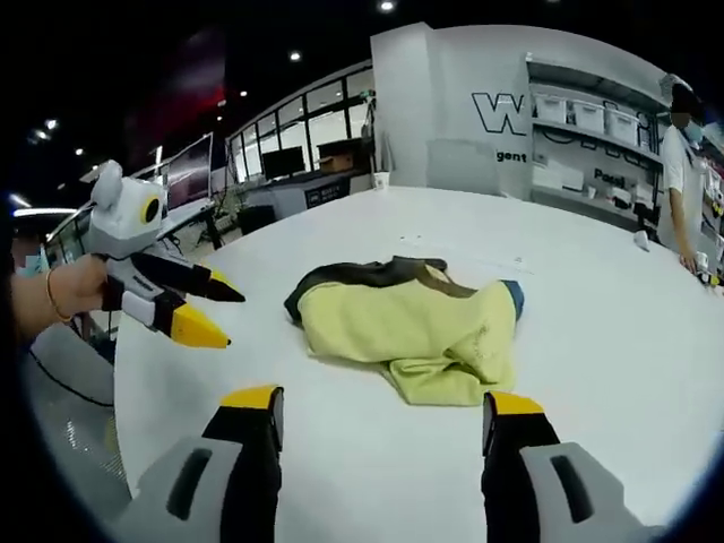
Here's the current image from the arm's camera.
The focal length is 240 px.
depth check: the surface at (354, 129) vs the surface at (437, 309), which is farther The surface at (354, 129).
Estimate the distance between the camera and the surface at (567, 344). Roughly is fine. Approx. 190 millimetres.
does the camera sit more than 100 millimetres from the surface at (316, 390) Yes.
For this image, determine the depth of the surface at (429, 166). Roughly is fine. Approx. 1364 millimetres.
